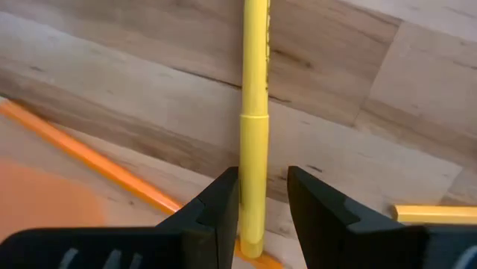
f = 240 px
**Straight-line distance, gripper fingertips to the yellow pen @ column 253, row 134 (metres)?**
0.023 m

